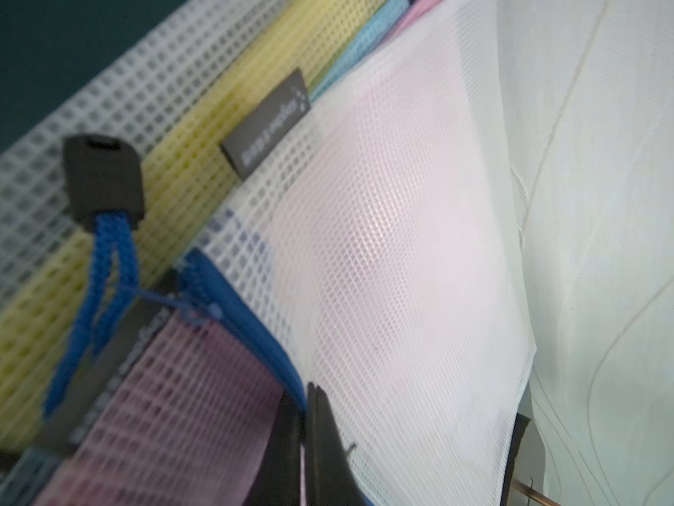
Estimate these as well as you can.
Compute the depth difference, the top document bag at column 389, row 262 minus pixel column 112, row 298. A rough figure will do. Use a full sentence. From the viewpoint, the top document bag at column 389, row 262 is farther than pixel column 112, row 298 by approximately 69 millimetres.
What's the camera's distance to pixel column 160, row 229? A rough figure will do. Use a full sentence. The estimated depth of pixel column 160, row 229 from the camera is 63 millimetres.
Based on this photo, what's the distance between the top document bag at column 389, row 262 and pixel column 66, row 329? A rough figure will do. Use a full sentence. A string stretched from the top document bag at column 389, row 262 to pixel column 66, row 329 would measure 108 millimetres.
